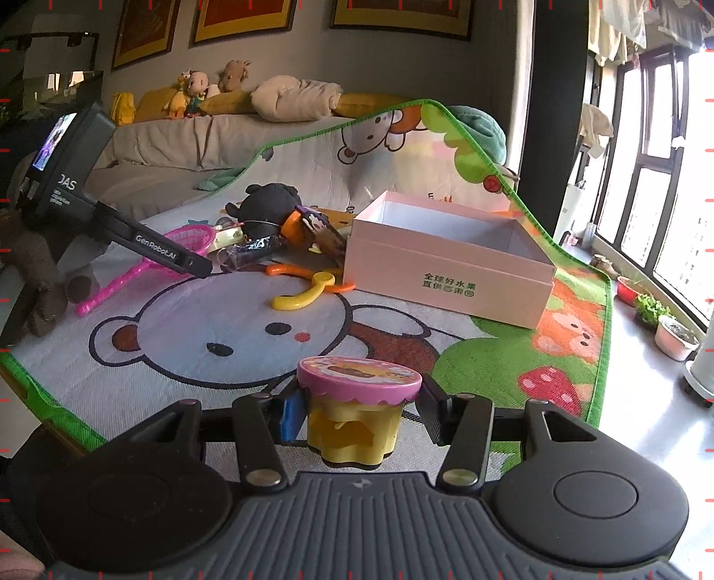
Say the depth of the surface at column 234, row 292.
29.5 cm.
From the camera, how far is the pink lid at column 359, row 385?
10.3 cm.
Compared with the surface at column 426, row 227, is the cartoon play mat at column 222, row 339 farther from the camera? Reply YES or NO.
NO.
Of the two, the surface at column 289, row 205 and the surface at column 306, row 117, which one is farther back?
The surface at column 306, row 117.
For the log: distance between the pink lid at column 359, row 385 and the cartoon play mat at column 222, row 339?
16.6 cm.
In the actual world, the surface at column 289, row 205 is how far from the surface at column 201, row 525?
38.1 cm.
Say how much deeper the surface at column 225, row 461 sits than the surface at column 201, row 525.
10.1 cm.
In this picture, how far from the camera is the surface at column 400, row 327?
28.0 cm.
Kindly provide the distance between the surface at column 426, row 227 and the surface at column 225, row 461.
41.4 cm.
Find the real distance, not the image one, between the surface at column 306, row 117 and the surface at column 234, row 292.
123.8 cm.
